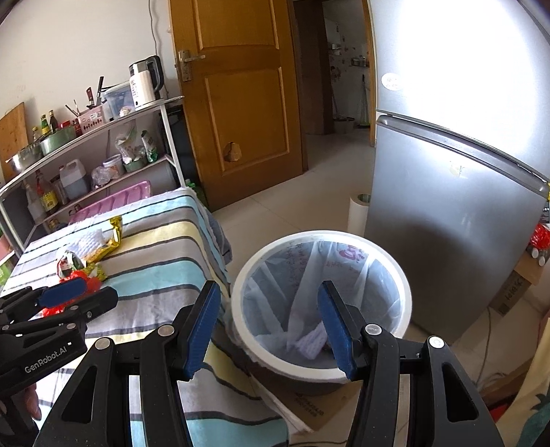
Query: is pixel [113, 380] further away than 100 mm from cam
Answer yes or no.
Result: no
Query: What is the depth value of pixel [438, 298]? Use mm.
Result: 505 mm
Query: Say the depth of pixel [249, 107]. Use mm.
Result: 1205 mm
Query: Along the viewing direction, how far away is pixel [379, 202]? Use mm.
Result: 597 mm
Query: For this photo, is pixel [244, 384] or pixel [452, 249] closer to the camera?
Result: pixel [244, 384]
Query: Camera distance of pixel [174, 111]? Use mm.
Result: 1197 mm
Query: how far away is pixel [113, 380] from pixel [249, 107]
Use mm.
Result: 1377 mm
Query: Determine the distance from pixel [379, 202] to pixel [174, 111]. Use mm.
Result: 1278 mm
